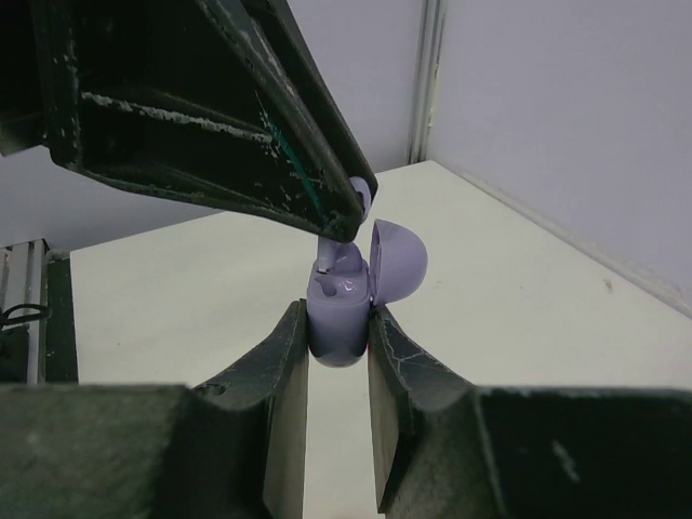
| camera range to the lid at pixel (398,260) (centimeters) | 12.7 |
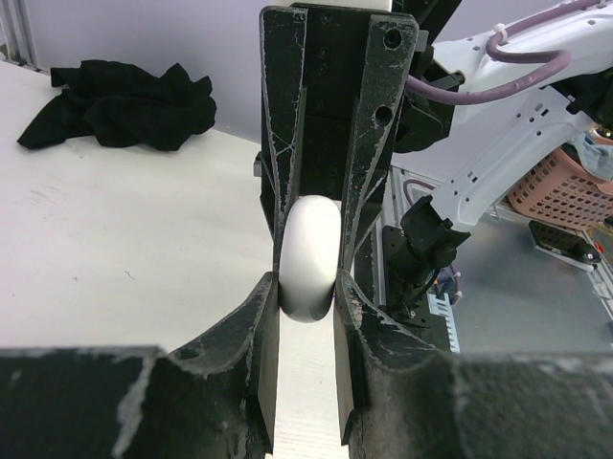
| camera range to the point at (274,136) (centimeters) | 16.8 |
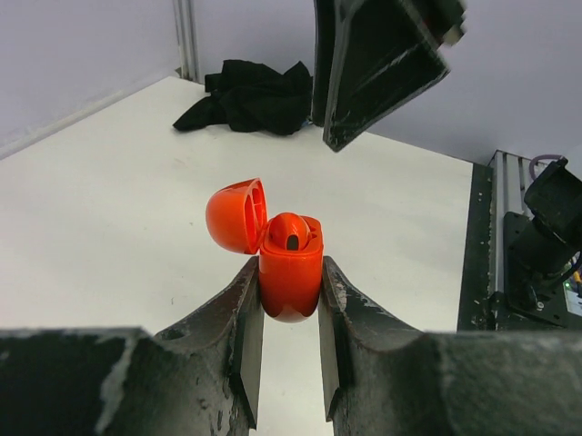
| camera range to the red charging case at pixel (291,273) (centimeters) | 10.5 |
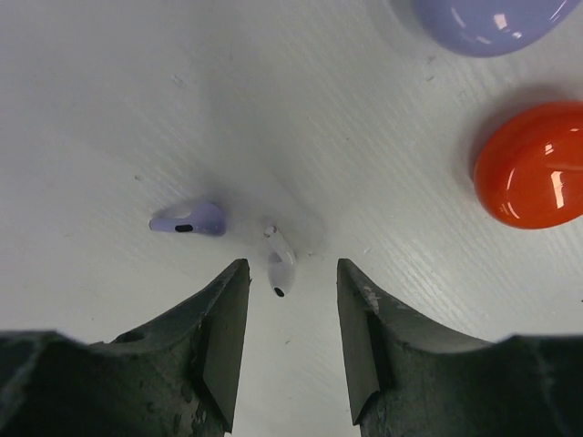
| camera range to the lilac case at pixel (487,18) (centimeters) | 9.3 |
